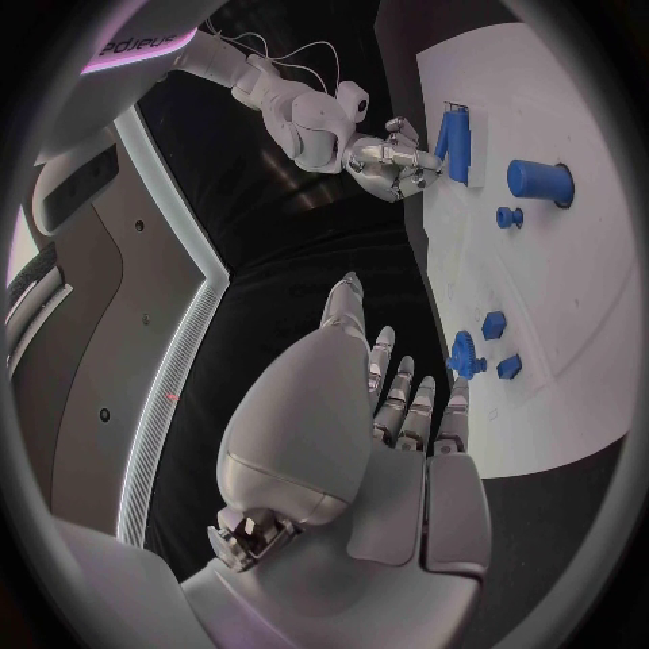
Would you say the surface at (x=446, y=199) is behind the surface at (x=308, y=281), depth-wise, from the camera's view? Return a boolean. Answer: false
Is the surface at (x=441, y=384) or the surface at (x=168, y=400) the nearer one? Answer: Of the two, the surface at (x=441, y=384) and the surface at (x=168, y=400), the one nearest the camera is the surface at (x=441, y=384).
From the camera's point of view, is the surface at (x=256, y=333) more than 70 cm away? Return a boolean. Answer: true
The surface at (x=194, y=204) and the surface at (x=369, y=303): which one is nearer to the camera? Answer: Of the surface at (x=194, y=204) and the surface at (x=369, y=303), the lower depth value goes to the surface at (x=369, y=303).
